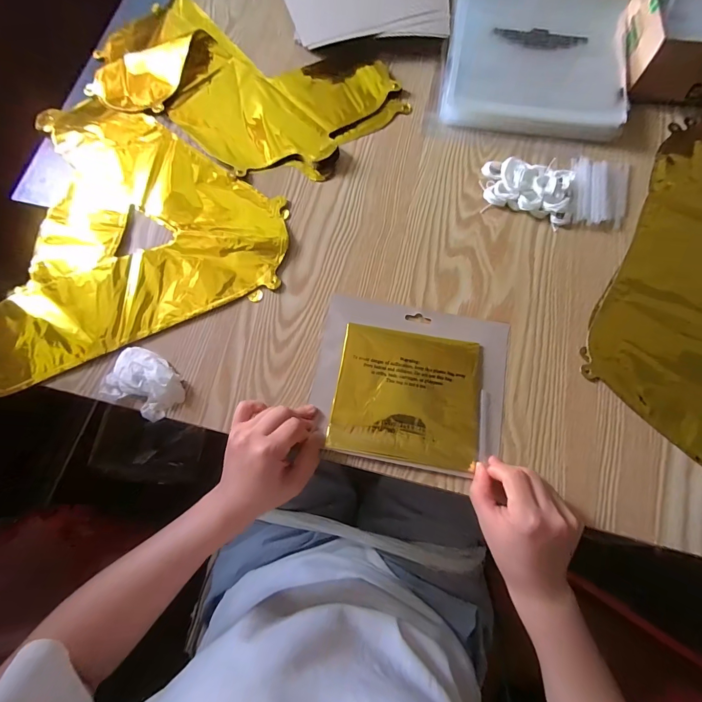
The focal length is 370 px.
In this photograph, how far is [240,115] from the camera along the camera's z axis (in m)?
0.486

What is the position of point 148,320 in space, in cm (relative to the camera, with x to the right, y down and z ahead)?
(-22.5, -3.3, 41.2)

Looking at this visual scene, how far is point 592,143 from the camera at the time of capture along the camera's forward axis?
45.8 centimetres

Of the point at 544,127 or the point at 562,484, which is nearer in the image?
the point at 562,484

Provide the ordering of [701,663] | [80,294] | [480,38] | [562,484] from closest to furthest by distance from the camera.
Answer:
1. [562,484]
2. [80,294]
3. [480,38]
4. [701,663]

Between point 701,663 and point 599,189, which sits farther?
point 701,663

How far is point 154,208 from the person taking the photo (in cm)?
45.6

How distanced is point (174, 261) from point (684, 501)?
0.578 m

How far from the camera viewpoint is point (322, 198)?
0.453m

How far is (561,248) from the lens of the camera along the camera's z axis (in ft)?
1.393

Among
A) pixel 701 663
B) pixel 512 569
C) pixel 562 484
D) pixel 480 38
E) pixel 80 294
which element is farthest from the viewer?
pixel 701 663

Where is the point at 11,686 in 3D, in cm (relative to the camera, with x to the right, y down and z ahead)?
(-21.8, 21.6, 23.9)

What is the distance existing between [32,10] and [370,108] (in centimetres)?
89.9

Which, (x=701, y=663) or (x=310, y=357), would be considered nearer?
(x=310, y=357)

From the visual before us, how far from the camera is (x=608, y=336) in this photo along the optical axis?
39.8 centimetres

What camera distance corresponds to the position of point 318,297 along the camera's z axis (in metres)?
0.416

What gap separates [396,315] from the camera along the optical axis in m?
0.405

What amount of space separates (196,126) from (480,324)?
17.34 inches

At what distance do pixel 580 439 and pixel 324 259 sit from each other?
327 millimetres

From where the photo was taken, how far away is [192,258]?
42.9 cm

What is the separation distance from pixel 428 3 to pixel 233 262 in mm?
444

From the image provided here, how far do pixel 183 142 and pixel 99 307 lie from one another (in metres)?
0.234

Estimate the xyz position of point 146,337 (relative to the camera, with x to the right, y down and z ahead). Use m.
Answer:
(-0.223, -0.015, 0.405)
